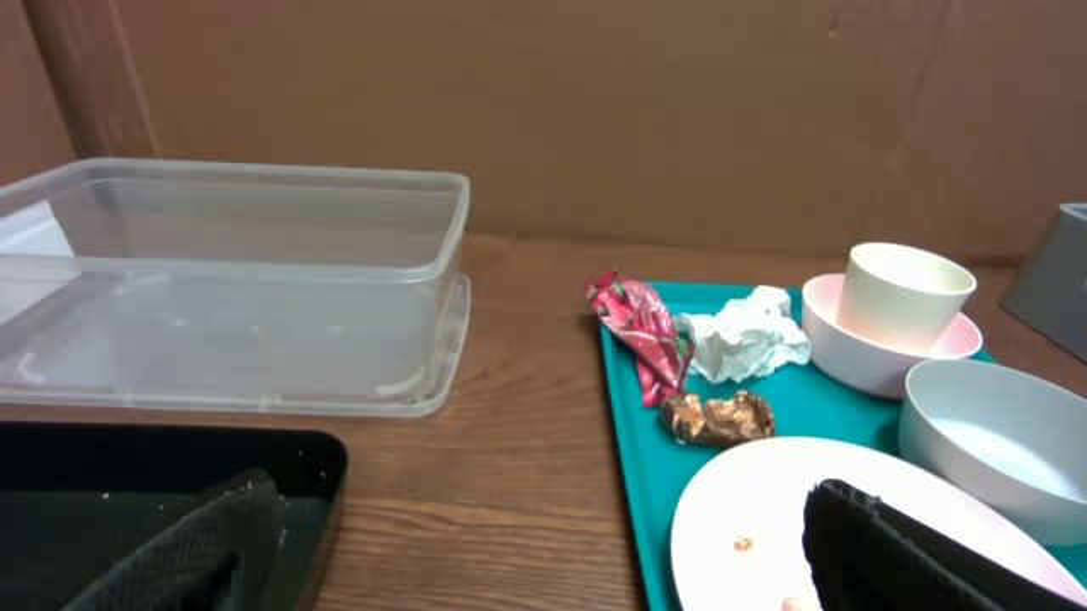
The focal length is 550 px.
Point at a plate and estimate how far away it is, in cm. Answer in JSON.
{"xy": [744, 494], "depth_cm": 29.3}
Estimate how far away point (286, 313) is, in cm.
32.0
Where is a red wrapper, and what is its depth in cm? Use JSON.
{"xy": [629, 306], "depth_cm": 44.0}
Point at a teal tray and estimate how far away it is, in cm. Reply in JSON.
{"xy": [821, 408], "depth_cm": 38.0}
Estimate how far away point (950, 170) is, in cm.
57.0
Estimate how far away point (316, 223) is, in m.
0.450
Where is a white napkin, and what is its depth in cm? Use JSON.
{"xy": [749, 338], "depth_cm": 37.9}
